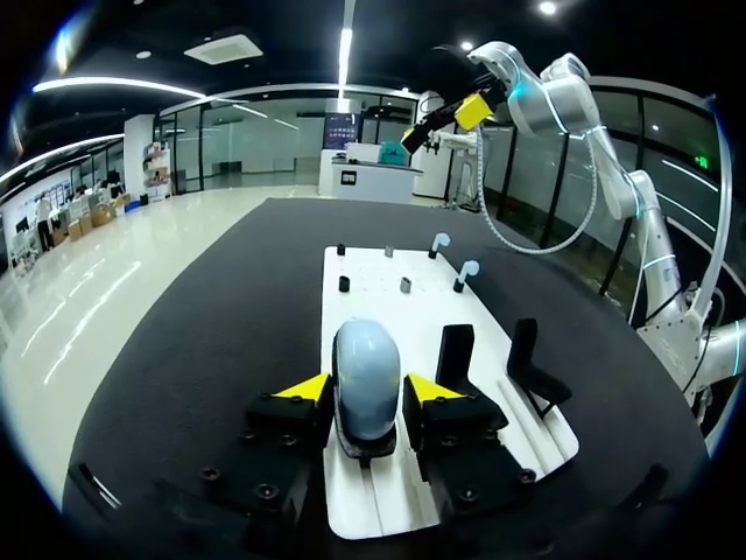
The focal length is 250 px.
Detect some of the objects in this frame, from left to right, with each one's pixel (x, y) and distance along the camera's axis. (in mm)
dark banner: [340, 130], 3494 mm
white reception desk: [359, 181], 2328 mm
white board: [412, 294], 240 mm

